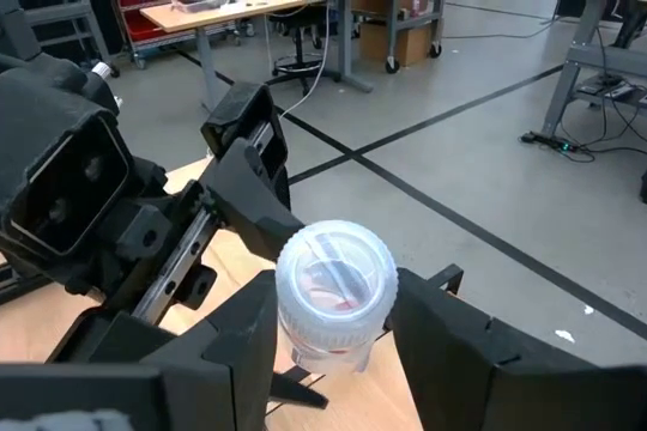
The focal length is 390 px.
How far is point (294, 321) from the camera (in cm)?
9.8
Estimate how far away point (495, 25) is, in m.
4.089
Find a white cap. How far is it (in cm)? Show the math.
Location: (336, 267)
Opposite edges: (330, 220), (343, 349)
Size in the image = √((343 - 330)² + (349 - 220)²) = 130 px
Real size ≈ 3.3 cm
Depth = focal length · real size / size in the image = 390 · 3.3 / 130 = 9.9 cm
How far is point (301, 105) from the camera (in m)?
3.033
